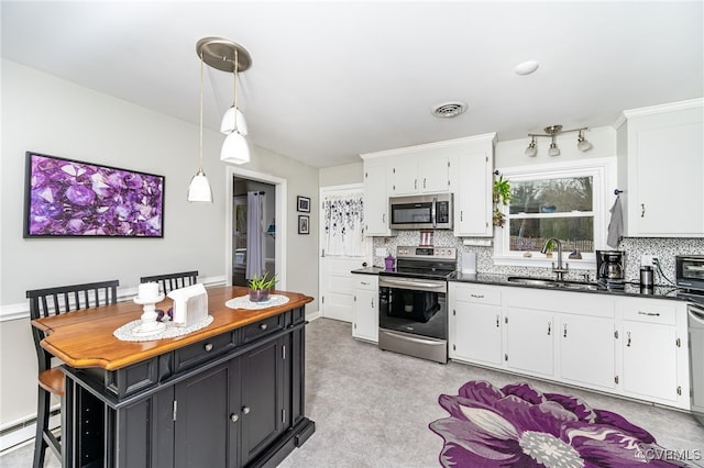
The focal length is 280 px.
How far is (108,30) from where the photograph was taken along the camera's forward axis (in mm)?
1599

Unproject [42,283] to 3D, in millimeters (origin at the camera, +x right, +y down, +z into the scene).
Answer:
(-2188, 354, 1997)

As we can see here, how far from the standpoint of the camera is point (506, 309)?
283cm

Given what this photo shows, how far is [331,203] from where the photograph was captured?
468 cm

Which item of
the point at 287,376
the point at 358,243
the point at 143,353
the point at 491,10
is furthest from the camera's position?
the point at 358,243

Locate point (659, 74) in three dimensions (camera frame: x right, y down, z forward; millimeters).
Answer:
(2186, -1138, 2010)

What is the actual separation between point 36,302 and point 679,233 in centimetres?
478

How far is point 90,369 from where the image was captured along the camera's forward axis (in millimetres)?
1213

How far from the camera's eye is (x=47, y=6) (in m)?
1.44

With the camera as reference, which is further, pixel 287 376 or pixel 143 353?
pixel 287 376

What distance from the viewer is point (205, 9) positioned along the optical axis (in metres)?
1.45

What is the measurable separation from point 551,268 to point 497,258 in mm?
544

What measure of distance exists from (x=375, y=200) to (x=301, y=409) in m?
2.66

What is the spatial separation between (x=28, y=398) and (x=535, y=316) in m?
4.05

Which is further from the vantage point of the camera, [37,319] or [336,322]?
[336,322]

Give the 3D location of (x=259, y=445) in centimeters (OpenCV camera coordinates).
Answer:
(-54, 123, 164)

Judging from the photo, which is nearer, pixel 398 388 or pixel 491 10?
pixel 491 10

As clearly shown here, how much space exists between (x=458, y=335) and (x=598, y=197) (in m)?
2.11

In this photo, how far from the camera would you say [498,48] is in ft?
5.75

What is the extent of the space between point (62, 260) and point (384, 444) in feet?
8.70

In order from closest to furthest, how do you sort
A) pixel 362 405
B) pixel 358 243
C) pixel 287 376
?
pixel 287 376, pixel 362 405, pixel 358 243

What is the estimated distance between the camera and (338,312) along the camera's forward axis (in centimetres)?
461

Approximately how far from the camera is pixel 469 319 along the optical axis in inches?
119
